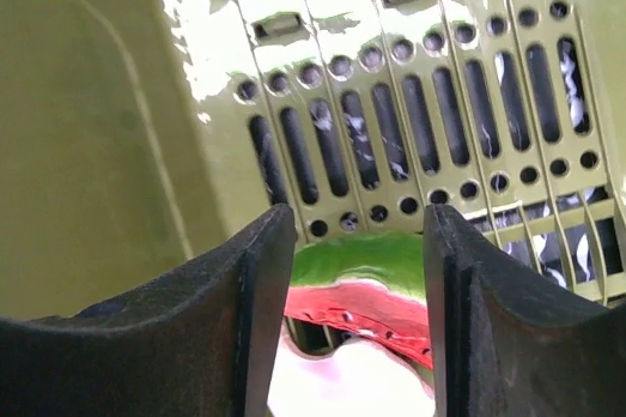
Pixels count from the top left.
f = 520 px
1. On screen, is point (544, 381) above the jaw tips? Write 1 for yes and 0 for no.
0
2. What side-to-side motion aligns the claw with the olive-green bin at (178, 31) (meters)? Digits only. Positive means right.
-0.089
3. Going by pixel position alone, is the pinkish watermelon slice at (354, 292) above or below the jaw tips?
below
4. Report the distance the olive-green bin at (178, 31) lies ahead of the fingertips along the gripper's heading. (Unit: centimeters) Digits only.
12.4
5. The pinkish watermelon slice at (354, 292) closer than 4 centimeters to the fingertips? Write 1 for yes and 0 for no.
0
